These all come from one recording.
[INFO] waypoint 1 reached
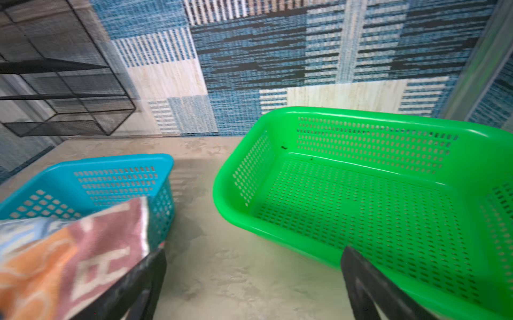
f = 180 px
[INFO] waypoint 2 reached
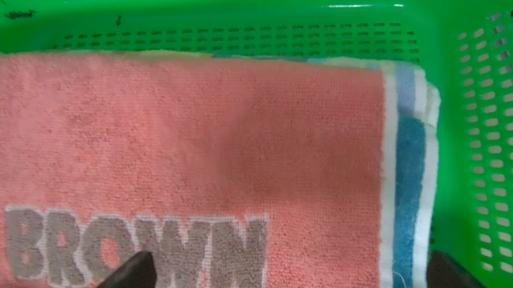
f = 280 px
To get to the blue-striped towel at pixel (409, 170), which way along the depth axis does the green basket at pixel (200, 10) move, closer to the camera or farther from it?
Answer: closer
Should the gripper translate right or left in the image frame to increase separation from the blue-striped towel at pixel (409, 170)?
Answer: left
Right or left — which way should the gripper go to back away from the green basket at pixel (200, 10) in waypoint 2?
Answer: right
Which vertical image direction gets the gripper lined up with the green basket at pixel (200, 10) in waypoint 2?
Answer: up
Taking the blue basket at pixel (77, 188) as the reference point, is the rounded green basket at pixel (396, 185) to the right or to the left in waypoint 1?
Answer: right
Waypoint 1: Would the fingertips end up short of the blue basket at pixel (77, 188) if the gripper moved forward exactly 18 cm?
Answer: yes
